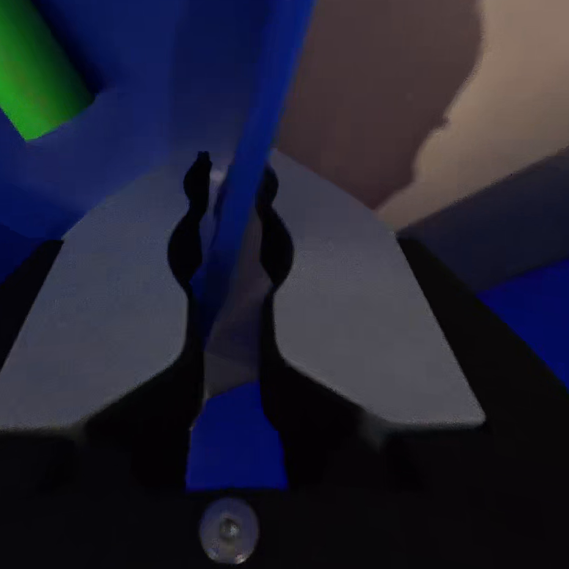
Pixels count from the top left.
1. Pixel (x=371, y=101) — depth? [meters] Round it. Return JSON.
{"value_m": 0.17}
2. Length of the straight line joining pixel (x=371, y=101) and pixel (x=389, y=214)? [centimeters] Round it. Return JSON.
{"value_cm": 5}
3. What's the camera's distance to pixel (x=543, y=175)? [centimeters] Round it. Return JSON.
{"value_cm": 18}
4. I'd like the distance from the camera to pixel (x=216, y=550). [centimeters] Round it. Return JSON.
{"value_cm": 6}
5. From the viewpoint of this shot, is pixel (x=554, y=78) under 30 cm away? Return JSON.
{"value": true}
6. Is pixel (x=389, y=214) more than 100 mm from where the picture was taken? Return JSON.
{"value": true}
